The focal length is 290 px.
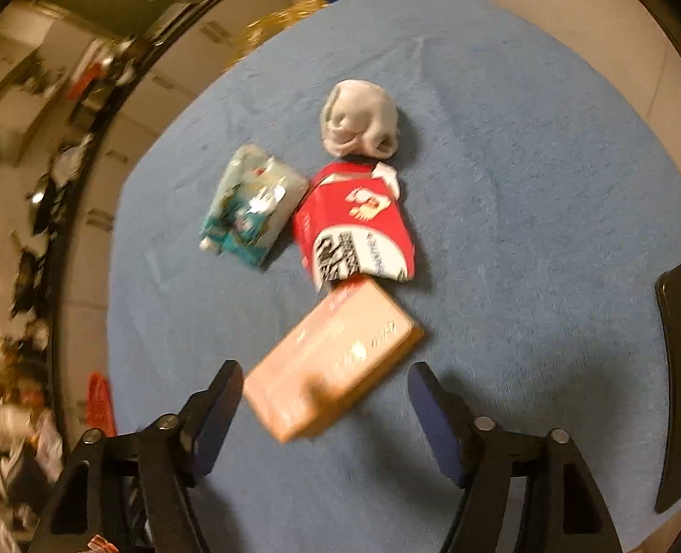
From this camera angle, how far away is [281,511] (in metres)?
0.15

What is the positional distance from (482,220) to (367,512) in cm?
18.7

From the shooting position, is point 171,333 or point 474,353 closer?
point 474,353

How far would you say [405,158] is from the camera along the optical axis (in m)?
0.18

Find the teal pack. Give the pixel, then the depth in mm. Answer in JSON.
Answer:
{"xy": [250, 205], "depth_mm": 182}

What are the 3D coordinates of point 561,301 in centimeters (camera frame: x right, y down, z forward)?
(11.7, 1.1, 11.6)

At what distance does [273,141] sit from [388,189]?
0.14m

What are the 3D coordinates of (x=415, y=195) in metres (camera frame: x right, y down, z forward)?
(0.047, -0.051, 0.168)

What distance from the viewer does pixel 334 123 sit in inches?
6.25

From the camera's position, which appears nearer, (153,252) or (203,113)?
(153,252)

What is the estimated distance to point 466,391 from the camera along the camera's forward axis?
0.13 metres

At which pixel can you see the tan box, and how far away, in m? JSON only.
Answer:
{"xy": [334, 364], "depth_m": 0.141}

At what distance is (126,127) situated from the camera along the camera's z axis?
3.567ft

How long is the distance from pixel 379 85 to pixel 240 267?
0.643ft

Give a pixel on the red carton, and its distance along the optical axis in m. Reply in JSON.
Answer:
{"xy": [352, 220], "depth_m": 0.154}

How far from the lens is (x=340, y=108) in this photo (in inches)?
5.90

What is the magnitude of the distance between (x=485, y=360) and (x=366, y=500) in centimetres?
11.0

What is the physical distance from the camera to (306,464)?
156 mm

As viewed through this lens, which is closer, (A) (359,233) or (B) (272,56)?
(A) (359,233)

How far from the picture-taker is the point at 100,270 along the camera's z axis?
0.82m
